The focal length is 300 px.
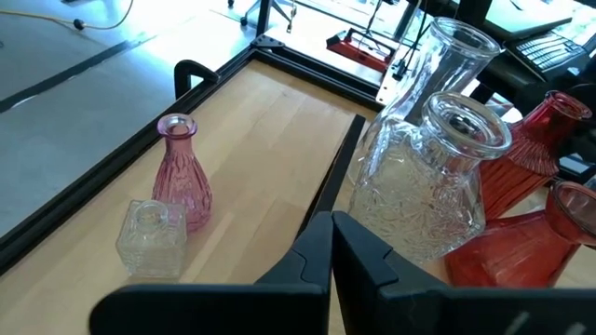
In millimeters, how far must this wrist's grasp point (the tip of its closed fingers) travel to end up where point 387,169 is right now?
72

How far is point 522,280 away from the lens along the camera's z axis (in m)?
0.198

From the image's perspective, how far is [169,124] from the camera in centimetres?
27.7

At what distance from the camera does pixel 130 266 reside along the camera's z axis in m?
0.297

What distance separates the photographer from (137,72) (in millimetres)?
1814

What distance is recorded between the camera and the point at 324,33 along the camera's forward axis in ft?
8.312

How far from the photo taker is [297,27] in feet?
8.271

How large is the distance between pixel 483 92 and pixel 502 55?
0.431 ft

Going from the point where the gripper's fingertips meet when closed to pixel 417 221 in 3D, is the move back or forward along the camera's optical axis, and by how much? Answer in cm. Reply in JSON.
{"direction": "forward", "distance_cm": 5.9}

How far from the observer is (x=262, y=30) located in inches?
88.86

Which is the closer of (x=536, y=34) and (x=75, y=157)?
(x=536, y=34)

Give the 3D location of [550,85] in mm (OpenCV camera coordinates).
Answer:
(360, -123, 429)

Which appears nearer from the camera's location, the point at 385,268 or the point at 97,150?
the point at 385,268

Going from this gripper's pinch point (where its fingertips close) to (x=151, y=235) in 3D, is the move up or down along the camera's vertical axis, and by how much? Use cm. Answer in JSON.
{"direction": "down", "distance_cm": 4.1}

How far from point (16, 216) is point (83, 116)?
0.584 m

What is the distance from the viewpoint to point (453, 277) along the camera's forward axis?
0.236m

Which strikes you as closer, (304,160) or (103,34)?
(304,160)

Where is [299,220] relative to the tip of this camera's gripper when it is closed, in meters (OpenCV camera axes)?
(-0.012, 0.049, 0.305)

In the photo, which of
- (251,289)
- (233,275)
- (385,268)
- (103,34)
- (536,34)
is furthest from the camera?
(103,34)

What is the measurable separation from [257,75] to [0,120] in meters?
1.472

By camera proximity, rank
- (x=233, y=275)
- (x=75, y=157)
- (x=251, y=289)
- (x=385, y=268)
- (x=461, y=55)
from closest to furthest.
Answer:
(x=251, y=289)
(x=385, y=268)
(x=461, y=55)
(x=233, y=275)
(x=75, y=157)

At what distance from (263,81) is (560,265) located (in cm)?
54.3

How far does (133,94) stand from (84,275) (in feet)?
5.383

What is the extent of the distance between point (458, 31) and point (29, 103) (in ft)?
6.296

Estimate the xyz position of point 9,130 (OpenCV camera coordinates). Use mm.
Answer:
(-1301, -179, 1336)

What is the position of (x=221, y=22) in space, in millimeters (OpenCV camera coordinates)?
(-657, -1227, 2481)

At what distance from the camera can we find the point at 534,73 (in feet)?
2.633
